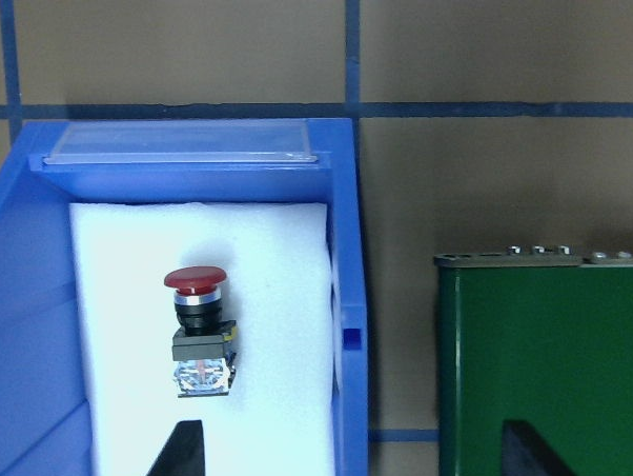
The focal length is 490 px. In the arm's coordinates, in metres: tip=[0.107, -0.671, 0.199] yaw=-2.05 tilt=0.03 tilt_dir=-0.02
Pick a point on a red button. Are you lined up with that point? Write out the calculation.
Red button: at (191, 279)
Going straight down, the gripper lands at: (349, 371)
Gap right in the picture ≈ -0.090 m
Gap up in the picture ≈ 0.033 m
Picture right, in the arm's axes = (cos(yaw), sin(yaw)) = (cos(-2.05), sin(-2.05)) = (-0.461, -0.887)
Picture up, in the arm's axes = (-sin(yaw), cos(yaw)) = (0.887, -0.461)
Move = gap right × picture right + gap up × picture up = -0.090 × (-0.461, -0.887) + 0.033 × (0.887, -0.461) = (0.071, 0.065) m
New position = tip + move = (0.107, -0.671) + (0.071, 0.065) = (0.178, -0.606) m
Length of the move = √(0.071² + 0.065²) = 0.096 m
Lined up (within 0.02 m)? 0.096 ≥ 0.02, so no
